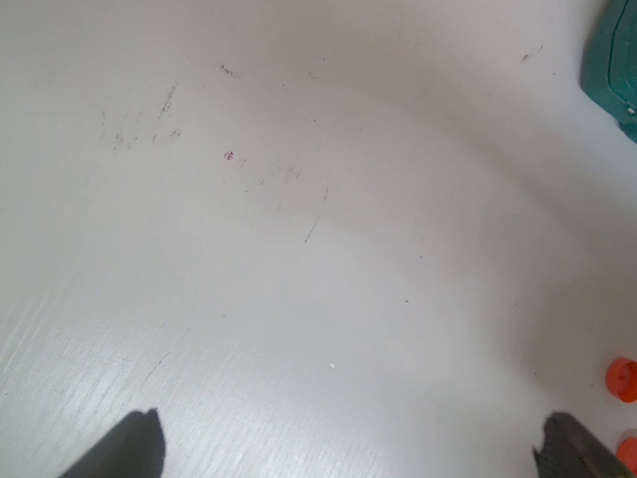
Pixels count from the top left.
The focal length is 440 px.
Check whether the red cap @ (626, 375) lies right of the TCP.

Yes.

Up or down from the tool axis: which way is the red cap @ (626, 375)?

Go down.

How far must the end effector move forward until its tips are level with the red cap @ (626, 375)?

Estimated 151 millimeters.

